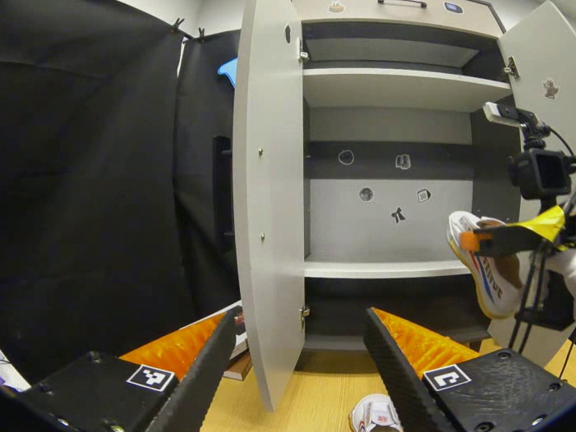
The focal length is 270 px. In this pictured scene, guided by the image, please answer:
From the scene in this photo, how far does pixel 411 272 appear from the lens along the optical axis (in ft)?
1.425

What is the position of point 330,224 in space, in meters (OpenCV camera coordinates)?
(0.113, 0.027, 0.688)

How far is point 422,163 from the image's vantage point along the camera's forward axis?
626 mm

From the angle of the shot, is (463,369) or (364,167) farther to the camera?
(364,167)

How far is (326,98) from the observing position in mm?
570

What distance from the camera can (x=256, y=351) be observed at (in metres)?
0.262

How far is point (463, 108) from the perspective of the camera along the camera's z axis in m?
0.537

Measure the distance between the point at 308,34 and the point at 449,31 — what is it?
338 millimetres

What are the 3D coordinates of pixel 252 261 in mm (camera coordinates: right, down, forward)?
(-34, 49, 245)

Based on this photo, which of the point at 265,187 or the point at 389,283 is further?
the point at 389,283

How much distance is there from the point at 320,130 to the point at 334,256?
385 millimetres

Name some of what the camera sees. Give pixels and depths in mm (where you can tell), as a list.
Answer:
- wooden floor [286,419]
- dark bottom shelf [351,313]: 624 mm
- white shoe [481,272]
- drawer [396,5]

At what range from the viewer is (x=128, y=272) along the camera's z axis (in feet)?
2.298

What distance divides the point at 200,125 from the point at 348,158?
586mm

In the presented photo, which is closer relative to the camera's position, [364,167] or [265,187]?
[265,187]

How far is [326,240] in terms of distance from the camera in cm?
69.5

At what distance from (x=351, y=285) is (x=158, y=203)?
68.9 centimetres

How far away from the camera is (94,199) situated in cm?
59.6
